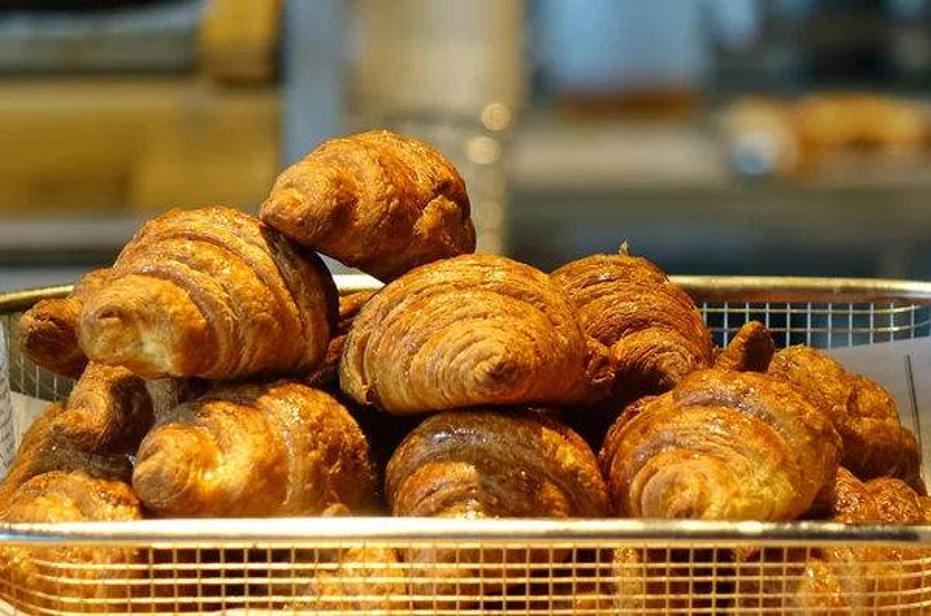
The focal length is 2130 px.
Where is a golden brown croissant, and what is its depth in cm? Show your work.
Location: (470, 342)
Edges: (346, 342), (601, 345)
Span in pixels = sqrt((601 - 346)^2 + (345 - 342)^2) = 255 px
Actual span: about 11.0 cm
Depth = focal length * actual span / span in pixels = 2130 * 11.0 / 255 = 91.9 cm
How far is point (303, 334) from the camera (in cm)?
94.9
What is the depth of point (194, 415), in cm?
91.9
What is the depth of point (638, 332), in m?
1.009
